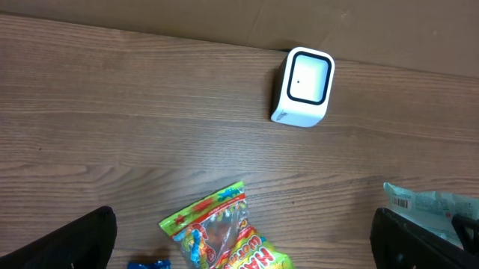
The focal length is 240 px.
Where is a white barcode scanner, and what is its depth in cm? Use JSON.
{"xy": [307, 67], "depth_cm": 41.5}
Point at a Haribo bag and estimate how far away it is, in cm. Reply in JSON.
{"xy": [221, 243], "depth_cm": 36.0}
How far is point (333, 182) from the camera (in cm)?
46.3
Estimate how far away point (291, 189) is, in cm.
44.2
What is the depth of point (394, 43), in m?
0.488
